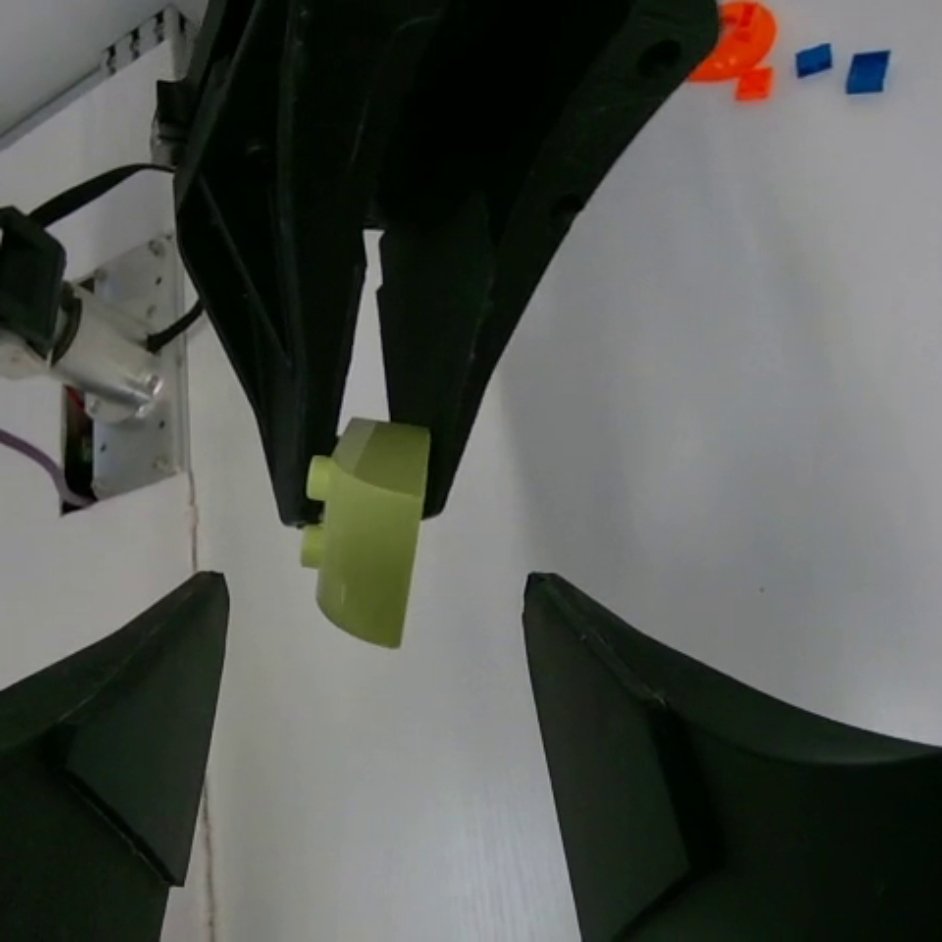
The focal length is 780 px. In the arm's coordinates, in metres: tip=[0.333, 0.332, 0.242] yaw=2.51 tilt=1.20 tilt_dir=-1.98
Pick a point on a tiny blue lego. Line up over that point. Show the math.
Tiny blue lego: pixel (868, 69)
Spot straight below the gripper: (372, 592)
Offset right in the image ~ 0.133 m
Offset up in the image ~ 0.271 m
Image right, in the arm's axes = (cos(yaw), sin(yaw)) = (cos(2.51), sin(2.51)) = (-0.807, 0.590)
Image up, in the arm's axes = (-sin(yaw), cos(yaw)) = (-0.590, -0.807)
Move = offset right * image right + offset up * image up = 0.133 * (-0.807, 0.590) + 0.271 * (-0.590, -0.807) = (-0.267, -0.140) m
Target = tip + move = (0.333, 0.332) + (-0.267, -0.140) = (0.066, 0.192) m
Length of the move = sqrt((-0.267)**2 + (-0.140)**2) = 0.301 m
Already lined up (within 0.02 m)? 0.301 >= 0.02, so no
